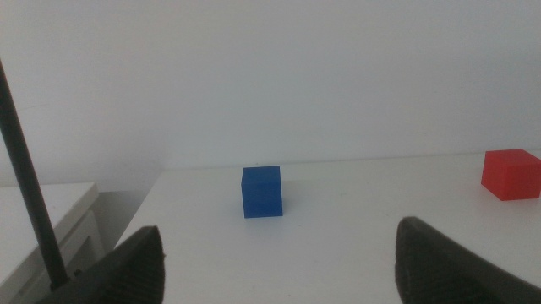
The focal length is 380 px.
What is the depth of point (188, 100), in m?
0.622
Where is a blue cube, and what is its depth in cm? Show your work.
Pixel: (263, 192)
Endpoints: (260, 166), (263, 217)
Size in pixels = sqrt((263 - 260)**2 + (217 - 166)**2) = 51 px
Real size ~ 6.9 cm
Distance = focal length * real size / size in pixels = 380 * 6.9 / 51 = 51.4 cm
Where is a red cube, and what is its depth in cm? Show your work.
Pixel: (511, 174)
Endpoints: (510, 149), (510, 200)
Size in pixels = 200 - 149 = 51 px
Real size ~ 6.8 cm
Distance = focal length * real size / size in pixels = 380 * 6.8 / 51 = 50.7 cm
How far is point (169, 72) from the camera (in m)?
0.605
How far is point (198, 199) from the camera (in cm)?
56.9
